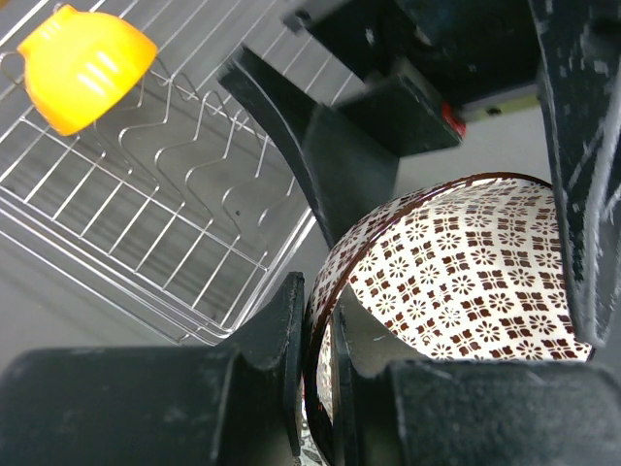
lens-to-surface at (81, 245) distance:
354 mm.
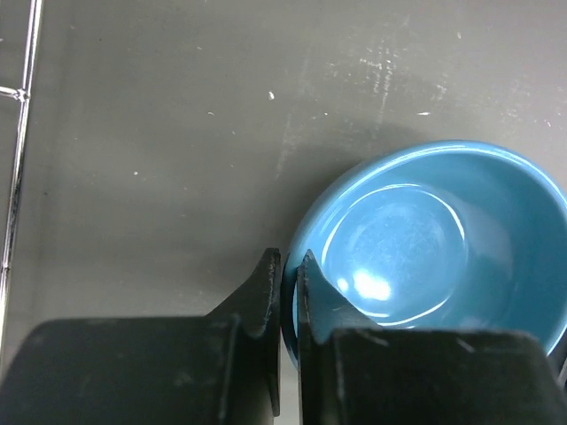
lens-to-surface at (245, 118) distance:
147 mm.
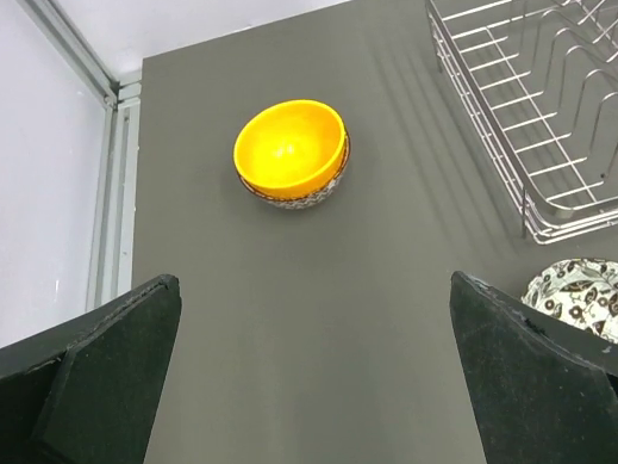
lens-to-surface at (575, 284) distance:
370 mm.
